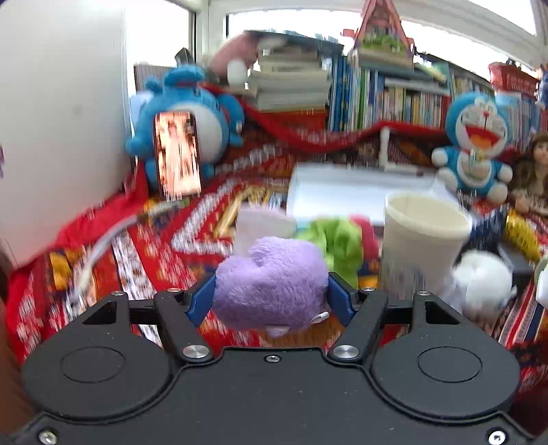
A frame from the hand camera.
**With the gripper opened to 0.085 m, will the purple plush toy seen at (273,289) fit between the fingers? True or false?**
true

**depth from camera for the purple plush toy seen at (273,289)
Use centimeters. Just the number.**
11.9

